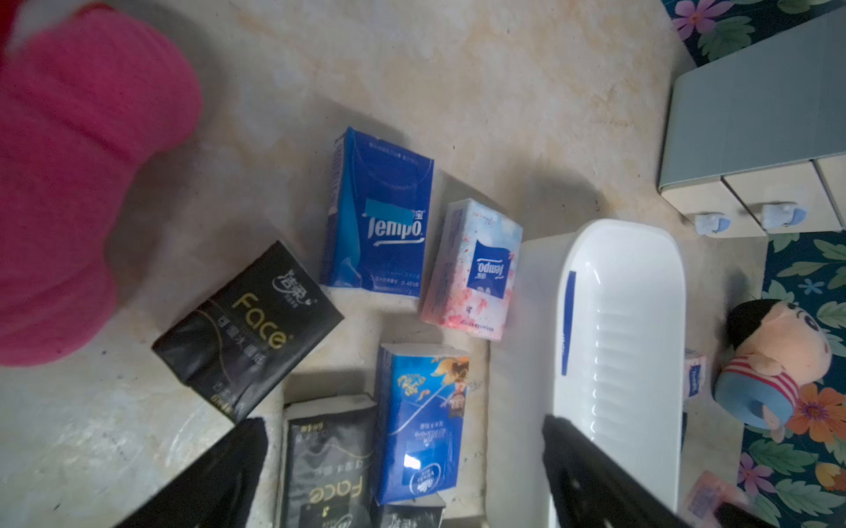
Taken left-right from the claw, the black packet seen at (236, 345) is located 3 inches to the left.
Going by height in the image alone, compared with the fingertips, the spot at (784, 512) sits lower.
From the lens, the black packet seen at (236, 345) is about 5 inches away.
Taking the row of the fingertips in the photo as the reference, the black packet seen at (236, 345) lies above it.
